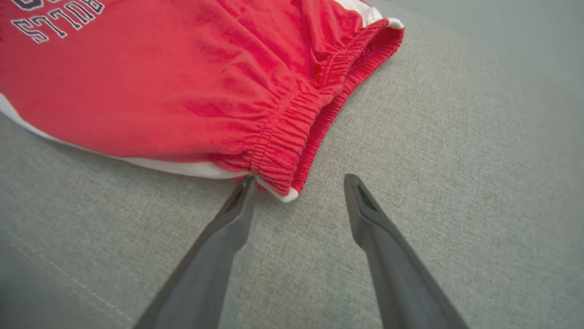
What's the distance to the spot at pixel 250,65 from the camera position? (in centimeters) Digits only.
12.1
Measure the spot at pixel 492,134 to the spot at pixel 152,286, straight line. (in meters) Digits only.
0.257
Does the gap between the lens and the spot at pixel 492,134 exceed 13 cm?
yep
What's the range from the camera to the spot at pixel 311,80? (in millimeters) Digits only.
153
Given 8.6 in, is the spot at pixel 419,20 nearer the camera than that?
nope
